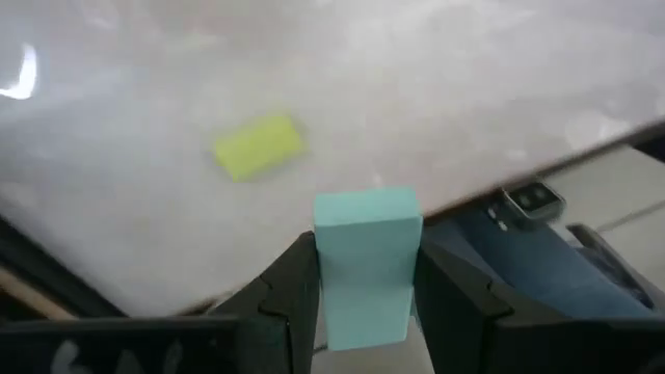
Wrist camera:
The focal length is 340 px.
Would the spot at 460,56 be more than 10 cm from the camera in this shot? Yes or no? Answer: Yes.
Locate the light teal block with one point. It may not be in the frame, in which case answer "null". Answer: 366,224
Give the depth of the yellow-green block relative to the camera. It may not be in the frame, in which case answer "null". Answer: 25.4 cm.
